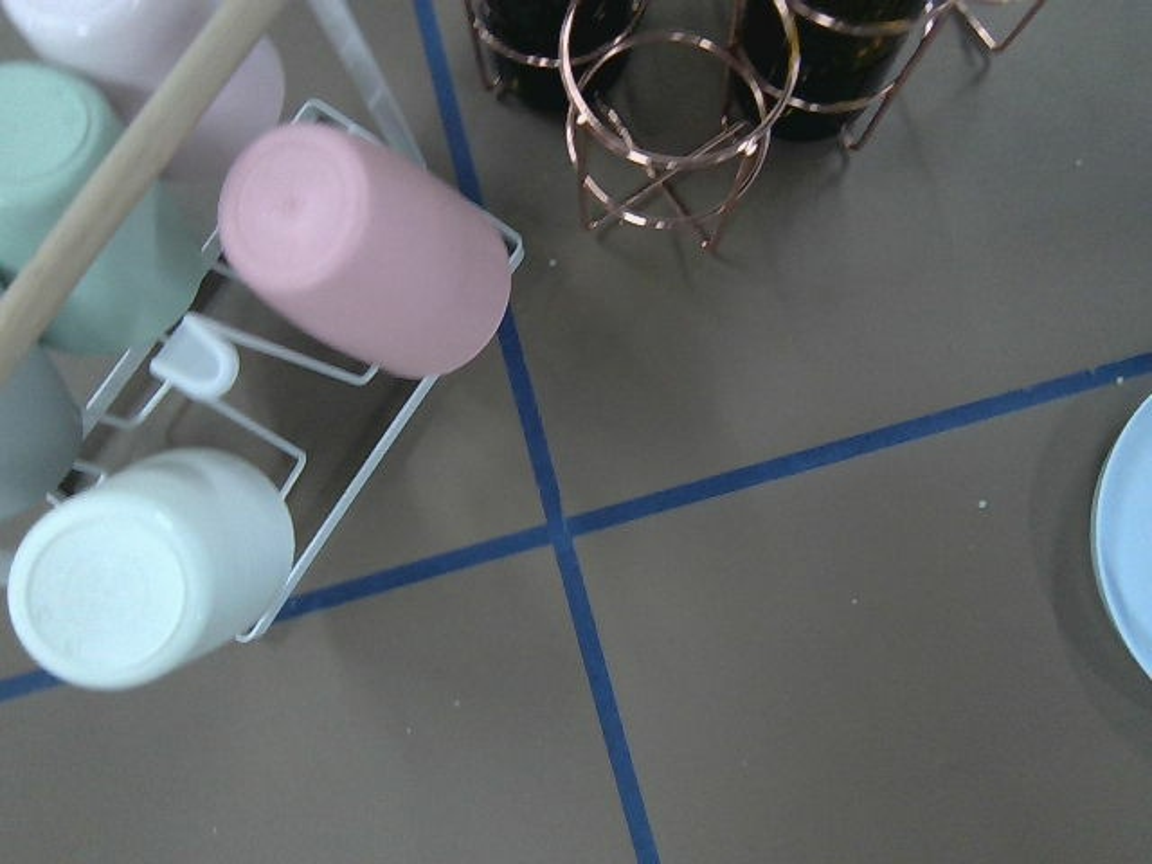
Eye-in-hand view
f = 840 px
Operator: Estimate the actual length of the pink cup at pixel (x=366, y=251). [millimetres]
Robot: Around 116 mm.
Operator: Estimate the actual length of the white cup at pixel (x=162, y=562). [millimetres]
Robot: Around 97 mm.
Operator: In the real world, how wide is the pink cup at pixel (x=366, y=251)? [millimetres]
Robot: Around 67 mm.
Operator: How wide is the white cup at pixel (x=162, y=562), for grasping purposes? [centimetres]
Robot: Around 6.0 cm.
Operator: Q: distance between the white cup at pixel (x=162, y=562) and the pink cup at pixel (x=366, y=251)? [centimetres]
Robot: Around 11.1 cm.
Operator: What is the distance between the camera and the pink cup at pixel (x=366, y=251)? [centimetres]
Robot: Around 25.9 cm.
